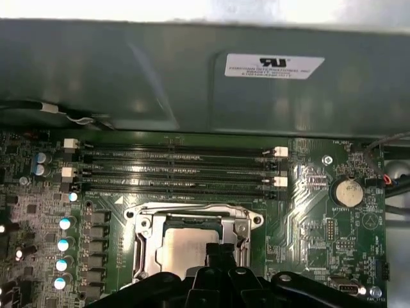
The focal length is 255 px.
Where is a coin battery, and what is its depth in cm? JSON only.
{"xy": [349, 190], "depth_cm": 18.3}
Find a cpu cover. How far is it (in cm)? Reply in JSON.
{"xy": [146, 240], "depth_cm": 18.2}
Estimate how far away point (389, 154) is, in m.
0.205
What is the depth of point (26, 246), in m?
0.186
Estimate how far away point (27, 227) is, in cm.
18.7
